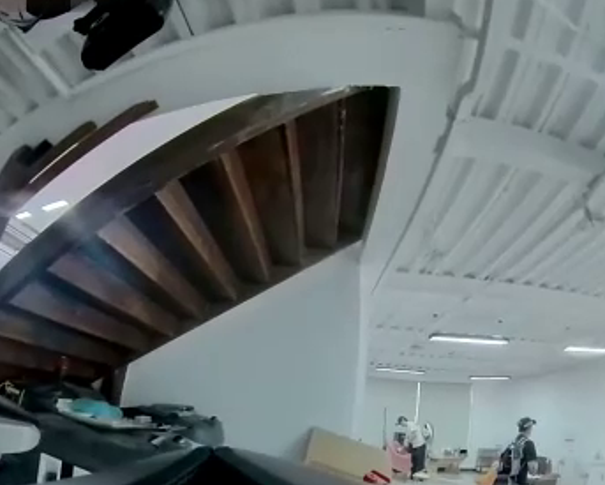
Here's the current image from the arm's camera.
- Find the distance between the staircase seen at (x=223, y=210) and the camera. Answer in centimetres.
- I'd estimate 122.7 cm.
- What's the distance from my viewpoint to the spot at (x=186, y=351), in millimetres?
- Approximately 1665 mm.
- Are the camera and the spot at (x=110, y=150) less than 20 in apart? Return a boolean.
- False
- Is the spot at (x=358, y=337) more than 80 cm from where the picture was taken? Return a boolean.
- True
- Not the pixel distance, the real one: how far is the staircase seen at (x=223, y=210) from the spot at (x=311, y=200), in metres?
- I get 0.555 m.
